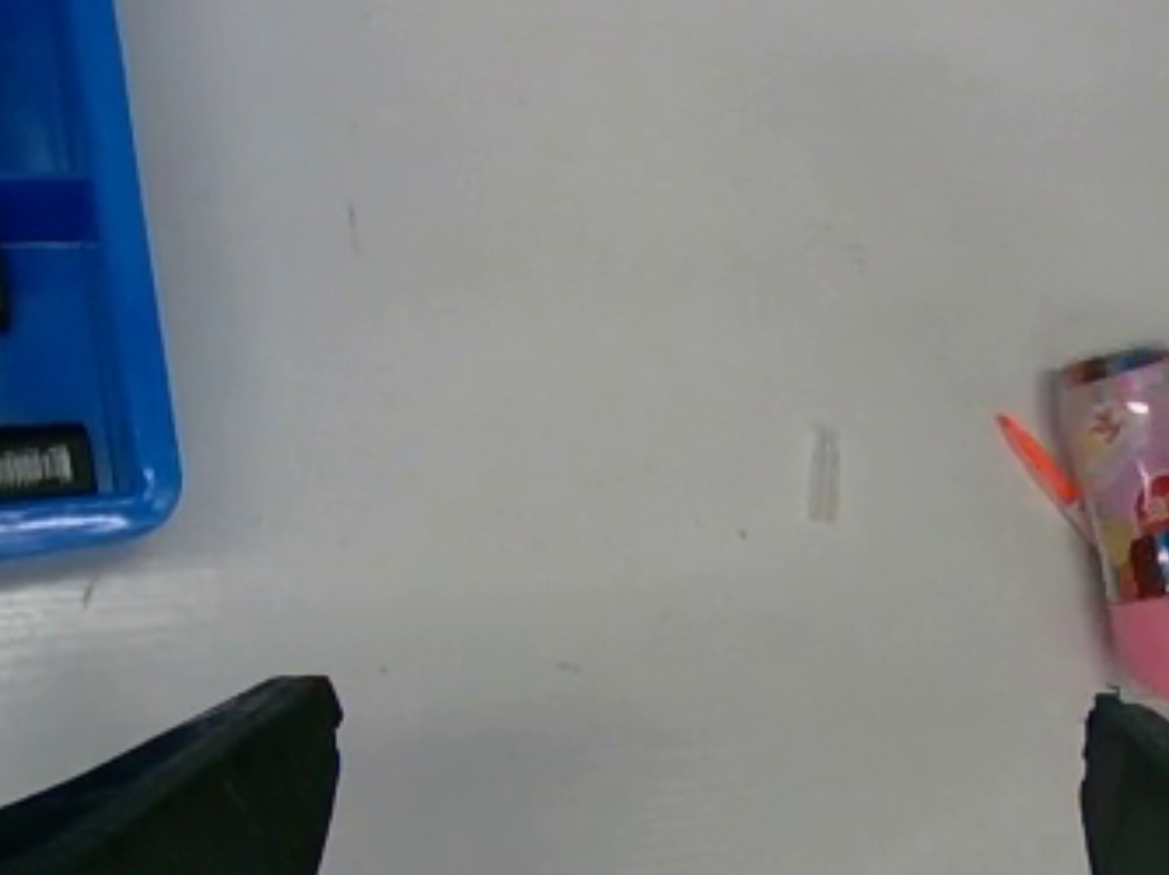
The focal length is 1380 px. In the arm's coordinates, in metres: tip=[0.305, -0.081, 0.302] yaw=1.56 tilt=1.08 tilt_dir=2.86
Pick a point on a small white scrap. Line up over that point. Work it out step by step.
Small white scrap: pixel (820, 509)
Where the gripper would land: (284, 733)
Error right in the picture ≈ 0.178 m
Error up in the picture ≈ 0.083 m
Picture right, in the arm's axes = (cos(yaw), sin(yaw)) = (cos(1.56), sin(1.56)) = (0.011, 1.000)
Picture up, in the arm's axes = (-sin(yaw), cos(yaw)) = (-1.000, 0.011)
Move = error right * picture right + error up * picture up = 0.178 * (0.011, 1.000) + 0.083 * (-1.000, 0.011) = (-0.081, 0.179) m
Goal = tip + move = (0.305, -0.081) + (-0.081, 0.179) = (0.224, 0.098) m
Length of the move = sqrt((-0.081)^2 + 0.179^2) = 0.196 m
Lined up to begin with (within 0.02 m)? 0.196 >= 0.02, so no
